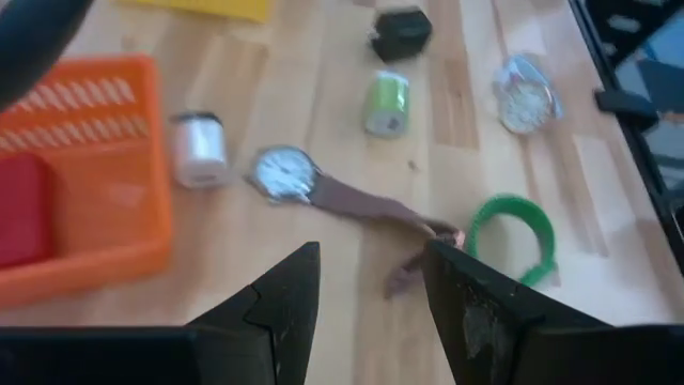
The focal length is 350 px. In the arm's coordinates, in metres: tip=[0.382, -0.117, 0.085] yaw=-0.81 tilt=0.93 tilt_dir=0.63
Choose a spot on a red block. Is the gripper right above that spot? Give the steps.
Red block: at (27, 245)
Where the gripper would land: (335, 323)
Offset right in the picture ≈ -0.153 m
Offset up in the picture ≈ 0.026 m
Picture right, in the arm's axes = (cos(yaw), sin(yaw)) = (cos(-0.81), sin(-0.81)) = (0.689, -0.724)
Picture up, in the arm's axes = (-sin(yaw), cos(yaw)) = (0.724, 0.689)
Move = offset right × picture right + offset up × picture up = -0.153 × (0.689, -0.724) + 0.026 × (0.724, 0.689) = (-0.087, 0.129) m
Goal = tip + move = (0.382, -0.117) + (-0.087, 0.129) = (0.295, 0.012) m
Length of the move = √((-0.087)² + 0.129²) = 0.156 m
Lined up (within 0.02 m)? 0.156 ≥ 0.02, so no
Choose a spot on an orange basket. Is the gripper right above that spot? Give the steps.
Orange basket: at (83, 122)
Where the gripper would land: (335, 323)
Offset right in the picture ≈ -0.151 m
Offset up in the picture ≈ 0.098 m
Picture right, in the arm's axes = (cos(yaw), sin(yaw)) = (cos(-0.81), sin(-0.81)) = (0.689, -0.724)
Picture up, in the arm's axes = (-sin(yaw), cos(yaw)) = (0.724, 0.689)
Move = offset right × picture right + offset up × picture up = -0.151 × (0.689, -0.724) + 0.098 × (0.724, 0.689) = (-0.033, 0.177) m
Goal = tip + move = (0.382, -0.117) + (-0.033, 0.177) = (0.349, 0.060) m
Length of the move = √((-0.033)² + 0.177²) = 0.180 m
Lined up (within 0.02 m)? 0.180 ≥ 0.02, so no
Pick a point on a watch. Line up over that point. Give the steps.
Watch: at (289, 178)
Where the gripper would land: (335, 323)
Offset right in the picture ≈ -0.033 m
Offset up in the picture ≈ 0.085 m
Picture right, in the arm's axes = (cos(yaw), sin(yaw)) = (cos(-0.81), sin(-0.81)) = (0.689, -0.724)
Picture up, in the arm's axes = (-sin(yaw), cos(yaw)) = (0.724, 0.689)
Move = offset right × picture right + offset up × picture up = -0.033 × (0.689, -0.724) + 0.085 × (0.724, 0.689) = (0.039, 0.082) m
Goal = tip + move = (0.382, -0.117) + (0.039, 0.082) = (0.421, -0.035) m
Length of the move = √(0.039² + 0.082²) = 0.091 m
Lined up already (within 0.02 m)? 0.091 ≥ 0.02, so no
